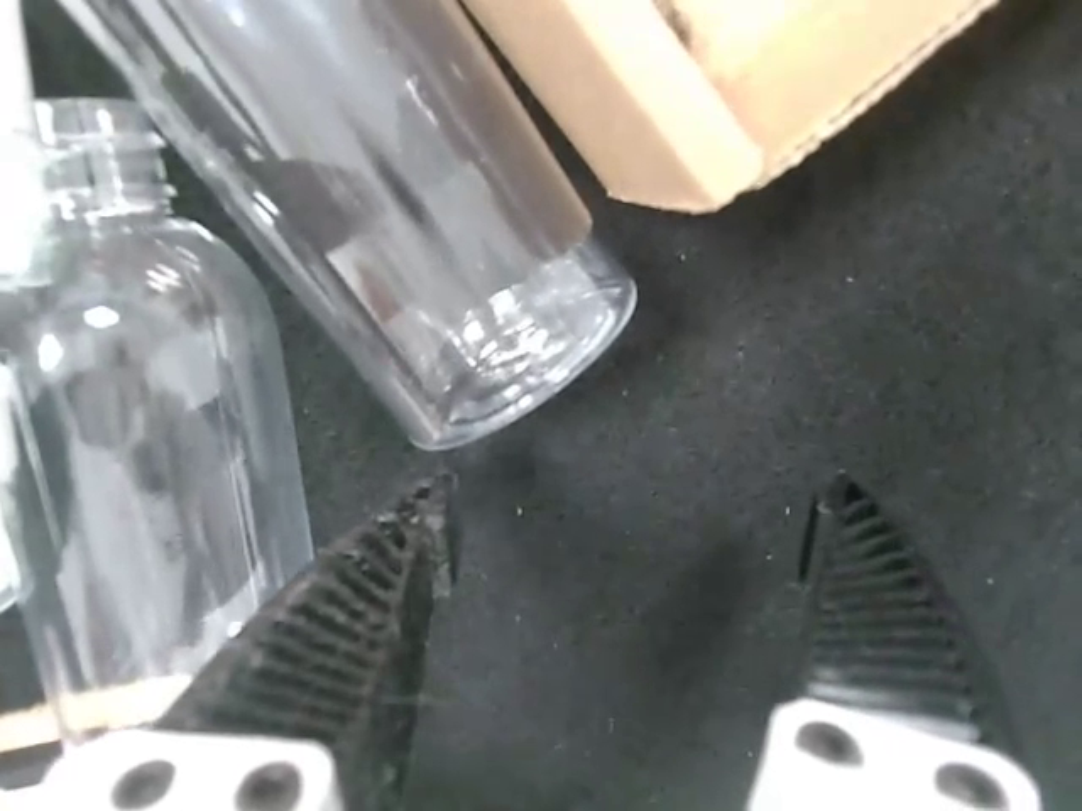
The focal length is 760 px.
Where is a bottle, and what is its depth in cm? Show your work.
Location: (359, 130)
Edges: (253, 241), (488, 53)
Size in the image = √((488 − 253)² + (241 − 53)²) = 301 px
Actual size ≈ 4.0 cm
Distance from the camera = focal length × actual size / size in the image = 760 × 4.0 / 301 = 10.1 cm
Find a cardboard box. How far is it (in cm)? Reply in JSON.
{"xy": [688, 100], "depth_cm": 7.7}
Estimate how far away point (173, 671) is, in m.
0.123
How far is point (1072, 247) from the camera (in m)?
0.143
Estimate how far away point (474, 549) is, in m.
0.148
